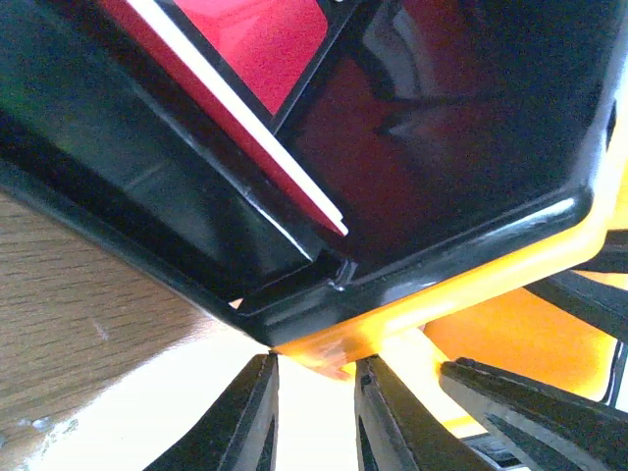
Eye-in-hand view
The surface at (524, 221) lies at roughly 6.3cm from the camera.
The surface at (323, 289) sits 7.4cm from the camera.
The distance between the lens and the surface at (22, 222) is 7.3cm.
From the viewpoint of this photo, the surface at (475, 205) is 6.7cm away.
